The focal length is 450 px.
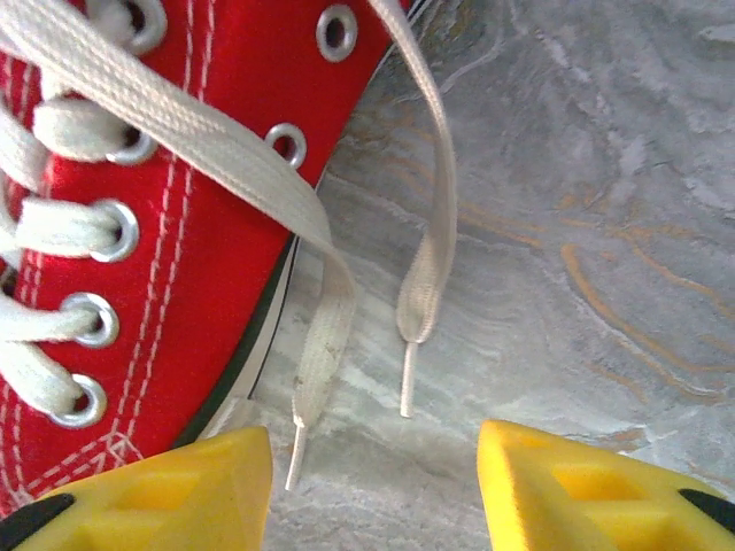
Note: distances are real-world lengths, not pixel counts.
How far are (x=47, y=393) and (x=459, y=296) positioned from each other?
0.087 m

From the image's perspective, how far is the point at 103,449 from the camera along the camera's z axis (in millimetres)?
80

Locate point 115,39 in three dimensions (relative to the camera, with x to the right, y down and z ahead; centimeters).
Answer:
(-3.6, -3.4, 6.3)

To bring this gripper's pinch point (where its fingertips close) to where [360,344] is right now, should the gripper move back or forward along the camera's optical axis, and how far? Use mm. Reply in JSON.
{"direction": "forward", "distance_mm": 23}

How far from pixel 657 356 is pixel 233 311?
10.1cm

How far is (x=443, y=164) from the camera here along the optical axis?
0.372 feet

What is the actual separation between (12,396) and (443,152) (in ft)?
0.336

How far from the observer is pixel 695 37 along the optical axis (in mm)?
107

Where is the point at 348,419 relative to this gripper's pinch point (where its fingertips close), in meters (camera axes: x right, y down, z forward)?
(-0.006, 0.002, 0.023)

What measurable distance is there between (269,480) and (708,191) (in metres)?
0.122

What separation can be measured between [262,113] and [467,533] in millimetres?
111

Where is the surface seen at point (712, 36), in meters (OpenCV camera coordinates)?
(0.082, -0.058, 0.107)

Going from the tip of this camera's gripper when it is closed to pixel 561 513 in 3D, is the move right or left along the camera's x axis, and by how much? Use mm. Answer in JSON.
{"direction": "right", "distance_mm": 24}

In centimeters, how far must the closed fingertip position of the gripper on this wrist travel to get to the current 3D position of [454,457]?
3.2

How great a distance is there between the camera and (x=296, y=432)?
118 mm

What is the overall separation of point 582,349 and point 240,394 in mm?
87

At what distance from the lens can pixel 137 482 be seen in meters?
0.070

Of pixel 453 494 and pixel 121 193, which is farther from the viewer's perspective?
pixel 453 494

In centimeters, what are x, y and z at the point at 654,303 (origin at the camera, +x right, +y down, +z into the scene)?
(7.0, 0.7, 10.9)

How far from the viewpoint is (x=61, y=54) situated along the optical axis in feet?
0.199

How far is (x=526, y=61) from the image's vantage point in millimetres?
111

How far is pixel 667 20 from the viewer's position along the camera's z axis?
0.353ft

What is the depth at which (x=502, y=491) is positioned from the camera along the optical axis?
0.080m

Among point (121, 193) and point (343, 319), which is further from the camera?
point (343, 319)

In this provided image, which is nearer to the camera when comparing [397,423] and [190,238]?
[190,238]
